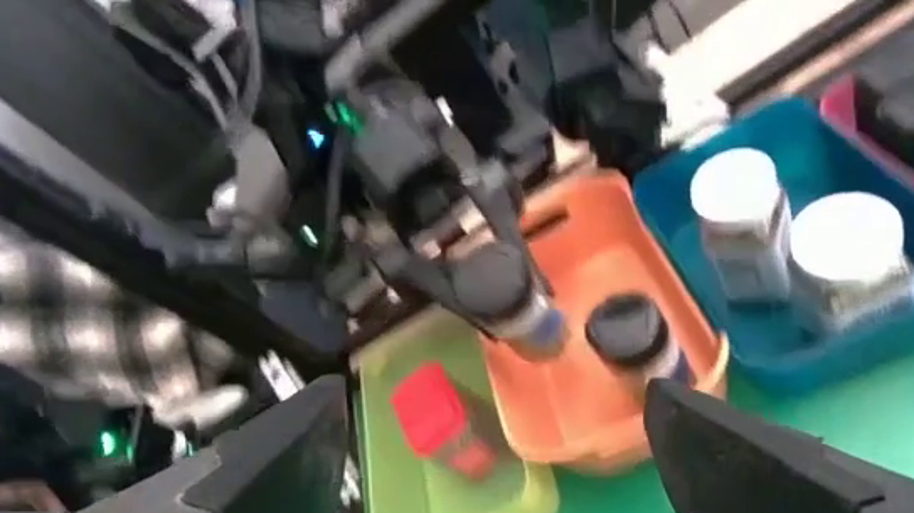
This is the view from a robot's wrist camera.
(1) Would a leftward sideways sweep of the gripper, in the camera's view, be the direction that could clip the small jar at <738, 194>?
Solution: no
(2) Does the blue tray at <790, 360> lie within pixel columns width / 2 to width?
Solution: yes
